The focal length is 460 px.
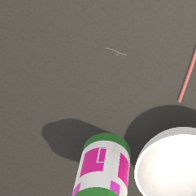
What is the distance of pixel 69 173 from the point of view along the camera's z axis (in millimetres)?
575

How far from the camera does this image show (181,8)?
1.472 ft

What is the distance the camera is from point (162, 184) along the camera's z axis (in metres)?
0.54

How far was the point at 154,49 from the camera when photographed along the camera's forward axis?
47.5cm
